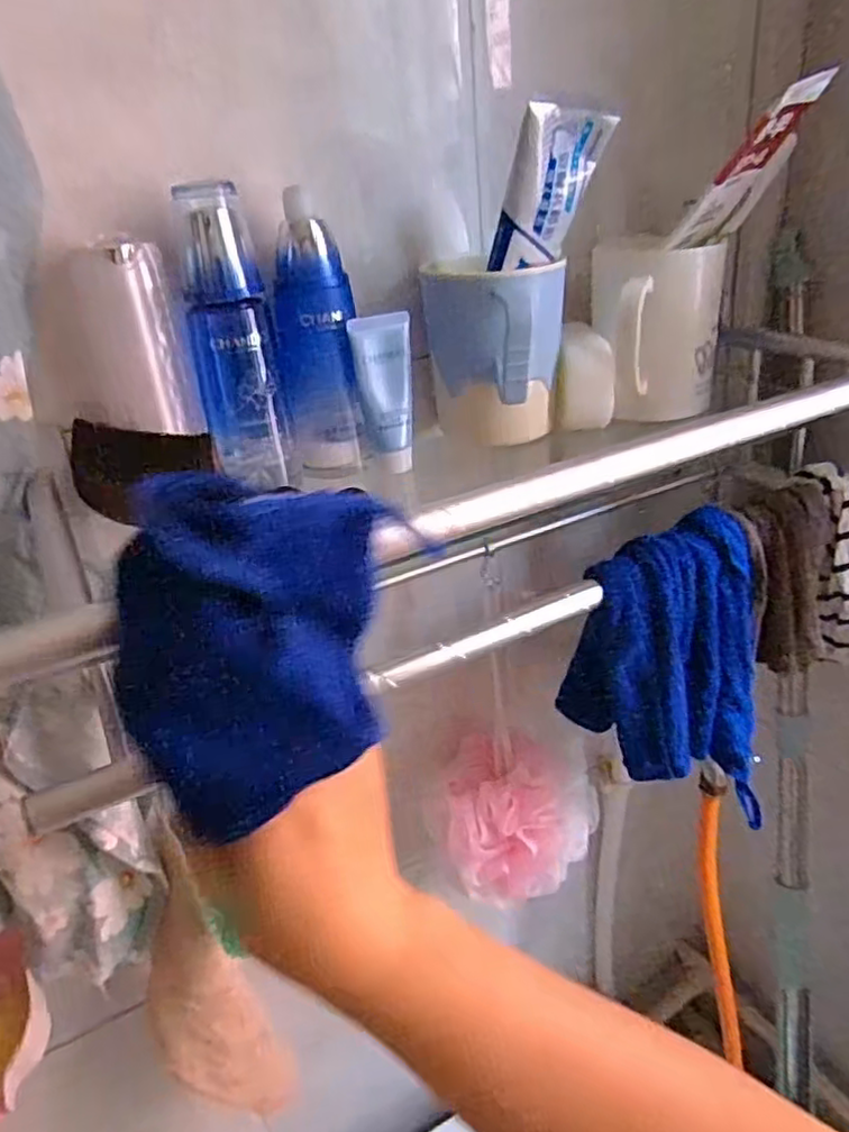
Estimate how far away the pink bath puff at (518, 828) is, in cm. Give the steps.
Opposite edges: (515, 731), (515, 903)
Actual size ≈ 13.6 cm
Size in the image = 903 - 731 = 172 px
Focal length ≈ 730 px
Depth = focal length * actual size / size in the image = 730 * 13.6 / 172 = 57.7 cm
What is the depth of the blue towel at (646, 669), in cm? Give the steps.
Opposite edges: (743, 524), (749, 826)
Actual size ≈ 20.1 cm
Size in the image = sqrt((749 - 743)^2 + (826 - 524)^2) = 302 px
Depth = focal length * actual size / size in the image = 730 * 20.1 / 302 = 48.6 cm
